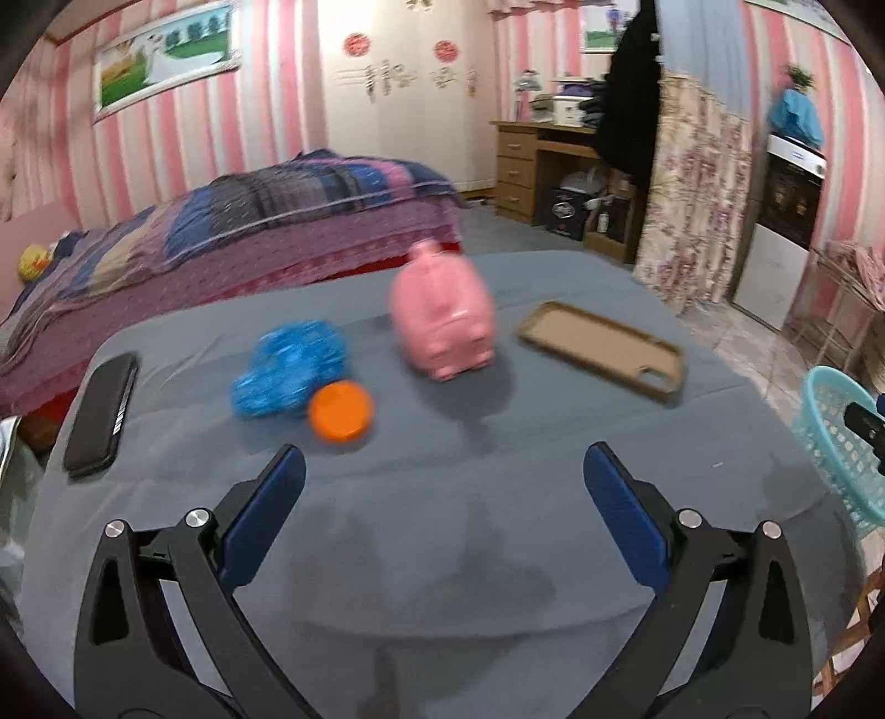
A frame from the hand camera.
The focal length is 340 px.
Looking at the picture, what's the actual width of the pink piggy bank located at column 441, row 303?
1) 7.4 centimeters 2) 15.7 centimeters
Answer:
1
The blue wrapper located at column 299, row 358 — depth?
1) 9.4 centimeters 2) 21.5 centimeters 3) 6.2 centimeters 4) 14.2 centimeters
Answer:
2
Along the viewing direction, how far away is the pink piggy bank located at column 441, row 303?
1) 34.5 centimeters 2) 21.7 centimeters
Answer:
2
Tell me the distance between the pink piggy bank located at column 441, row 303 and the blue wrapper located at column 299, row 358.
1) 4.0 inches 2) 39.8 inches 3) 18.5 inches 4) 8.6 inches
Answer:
1
